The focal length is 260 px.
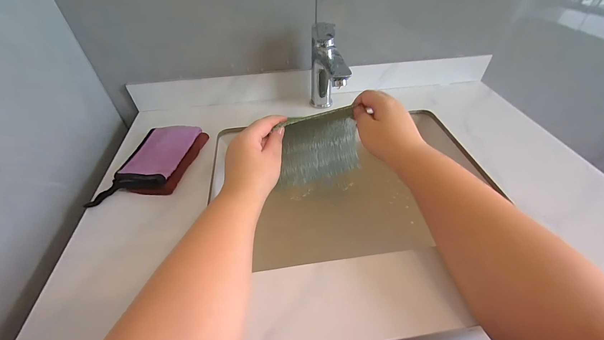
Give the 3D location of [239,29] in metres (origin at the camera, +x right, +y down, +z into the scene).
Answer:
(-0.121, -0.271, 0.510)

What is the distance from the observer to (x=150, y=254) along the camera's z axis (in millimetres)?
349

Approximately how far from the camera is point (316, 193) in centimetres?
50.0

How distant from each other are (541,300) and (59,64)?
0.694 m

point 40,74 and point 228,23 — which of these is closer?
point 40,74

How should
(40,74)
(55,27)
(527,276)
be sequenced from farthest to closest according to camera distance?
1. (55,27)
2. (40,74)
3. (527,276)

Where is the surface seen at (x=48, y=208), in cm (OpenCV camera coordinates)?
(-36.2, 5.5, 37.8)

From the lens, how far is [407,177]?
347 millimetres

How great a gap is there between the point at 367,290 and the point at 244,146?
0.770 ft

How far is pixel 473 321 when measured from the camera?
0.274 m

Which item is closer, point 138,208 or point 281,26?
point 138,208

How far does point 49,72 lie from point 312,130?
1.389 ft

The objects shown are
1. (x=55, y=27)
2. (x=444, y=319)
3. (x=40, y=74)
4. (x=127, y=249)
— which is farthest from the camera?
(x=55, y=27)

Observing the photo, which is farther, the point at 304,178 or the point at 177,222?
the point at 304,178

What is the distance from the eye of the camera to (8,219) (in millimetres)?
329

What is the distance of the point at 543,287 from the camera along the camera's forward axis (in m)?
0.232

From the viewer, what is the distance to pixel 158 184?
390 millimetres

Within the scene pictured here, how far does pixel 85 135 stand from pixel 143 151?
0.378 feet

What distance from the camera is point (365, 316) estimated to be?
0.961 feet

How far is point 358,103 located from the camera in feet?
1.360

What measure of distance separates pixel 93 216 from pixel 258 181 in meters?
0.256

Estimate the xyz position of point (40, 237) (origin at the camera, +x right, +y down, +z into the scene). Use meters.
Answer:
(-0.359, 0.092, 0.362)

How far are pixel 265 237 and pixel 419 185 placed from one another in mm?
271
